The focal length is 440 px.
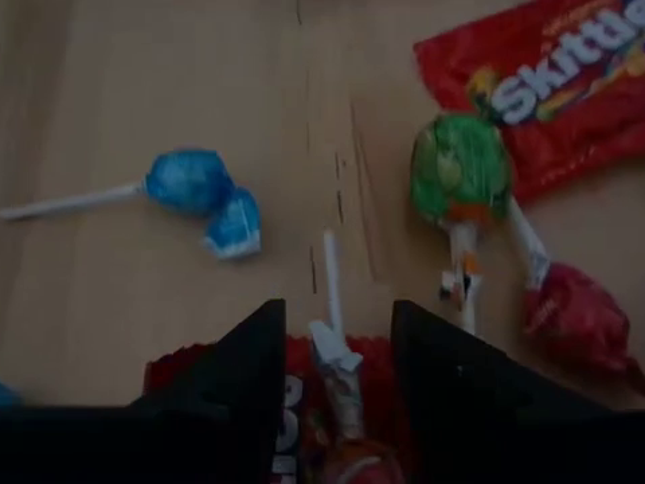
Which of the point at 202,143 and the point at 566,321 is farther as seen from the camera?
the point at 202,143

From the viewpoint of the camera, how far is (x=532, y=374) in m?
0.07

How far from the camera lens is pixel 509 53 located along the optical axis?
143 millimetres

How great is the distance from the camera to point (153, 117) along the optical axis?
15.6 cm

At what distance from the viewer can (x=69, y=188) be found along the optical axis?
14.4cm

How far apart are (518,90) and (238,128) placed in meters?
0.09

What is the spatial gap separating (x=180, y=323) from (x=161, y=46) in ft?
0.38

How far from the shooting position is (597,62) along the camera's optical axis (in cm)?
12.9

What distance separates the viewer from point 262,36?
0.561 ft

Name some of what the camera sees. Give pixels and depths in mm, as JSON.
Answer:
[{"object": "lollipop", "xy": [341, 451], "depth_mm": 90}, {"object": "white stick", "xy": [333, 291], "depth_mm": 122}]

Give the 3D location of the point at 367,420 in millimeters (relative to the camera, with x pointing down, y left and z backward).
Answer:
(40, -10, -96)

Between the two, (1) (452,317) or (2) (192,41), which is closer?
(1) (452,317)

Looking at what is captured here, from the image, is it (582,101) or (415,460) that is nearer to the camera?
(415,460)

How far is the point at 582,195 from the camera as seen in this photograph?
13.0cm

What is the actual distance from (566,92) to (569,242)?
45 millimetres

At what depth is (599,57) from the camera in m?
0.13

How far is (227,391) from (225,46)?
14.9 cm

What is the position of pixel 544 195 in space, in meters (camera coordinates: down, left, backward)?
(-0.014, -0.066, -0.131)
